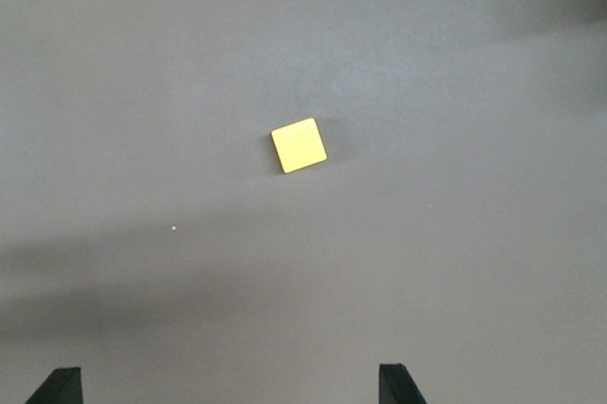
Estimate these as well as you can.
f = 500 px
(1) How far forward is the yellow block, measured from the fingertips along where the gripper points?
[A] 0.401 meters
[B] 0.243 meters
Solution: A
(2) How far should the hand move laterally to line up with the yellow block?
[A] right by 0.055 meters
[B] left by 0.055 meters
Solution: A
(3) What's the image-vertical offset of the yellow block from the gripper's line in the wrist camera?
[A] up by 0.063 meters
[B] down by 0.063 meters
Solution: A
